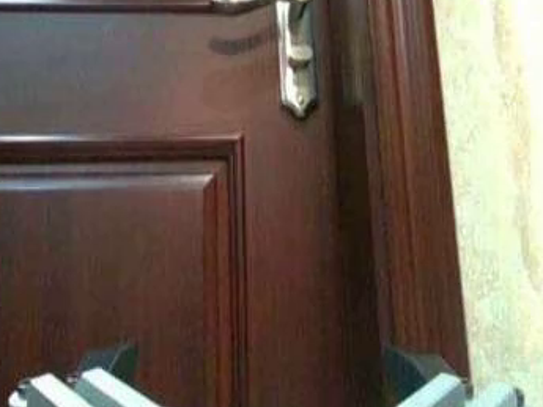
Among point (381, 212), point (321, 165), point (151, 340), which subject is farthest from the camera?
point (321, 165)

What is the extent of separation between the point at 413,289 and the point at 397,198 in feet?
0.213

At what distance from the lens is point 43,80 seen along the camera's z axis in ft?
1.851

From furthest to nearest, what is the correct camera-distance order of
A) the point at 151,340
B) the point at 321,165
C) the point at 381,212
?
the point at 321,165, the point at 151,340, the point at 381,212

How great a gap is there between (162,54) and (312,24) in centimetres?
18.1

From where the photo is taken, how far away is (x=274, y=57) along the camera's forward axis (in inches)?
24.00

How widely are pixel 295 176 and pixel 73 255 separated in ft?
0.829

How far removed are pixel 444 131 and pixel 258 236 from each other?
0.682 feet

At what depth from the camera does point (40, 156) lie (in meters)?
0.548

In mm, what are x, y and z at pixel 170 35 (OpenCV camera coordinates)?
(-120, -150, 597)

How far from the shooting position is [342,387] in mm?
553

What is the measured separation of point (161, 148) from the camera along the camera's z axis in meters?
0.571

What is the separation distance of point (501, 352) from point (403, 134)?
17.4 centimetres

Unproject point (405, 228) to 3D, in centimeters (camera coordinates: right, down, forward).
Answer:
(12.3, 1.7, 48.5)

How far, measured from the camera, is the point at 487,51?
1.780 ft

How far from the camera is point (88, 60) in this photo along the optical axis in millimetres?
577

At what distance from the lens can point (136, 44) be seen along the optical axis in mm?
588

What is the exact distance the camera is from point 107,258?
1.783 ft

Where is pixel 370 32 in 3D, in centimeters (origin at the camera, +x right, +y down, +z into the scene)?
(10.0, -13.2, 52.7)

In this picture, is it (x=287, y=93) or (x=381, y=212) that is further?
(x=287, y=93)

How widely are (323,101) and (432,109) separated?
138 millimetres

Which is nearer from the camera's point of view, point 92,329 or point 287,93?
point 92,329
